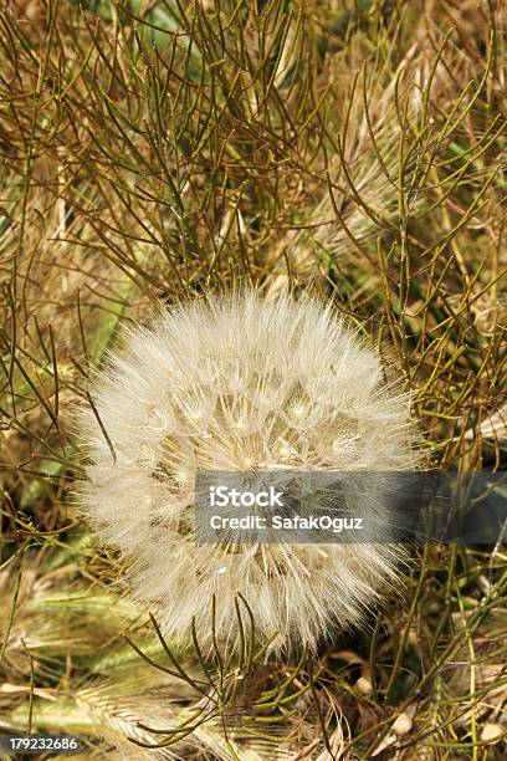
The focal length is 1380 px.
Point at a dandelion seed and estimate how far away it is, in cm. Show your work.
Pixel: (247, 424)
Endpoints: (235, 641), (237, 295)
Span in the image = √((237 − 235)² + (641 − 295)²) = 346 px
Physical span ≈ 7.7 cm
Distance = focal length × physical span ÷ span in the image = 1380 × 7.7 ÷ 346 = 30.7 cm
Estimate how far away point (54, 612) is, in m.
0.382
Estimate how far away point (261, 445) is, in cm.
30.0
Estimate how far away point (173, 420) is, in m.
0.307
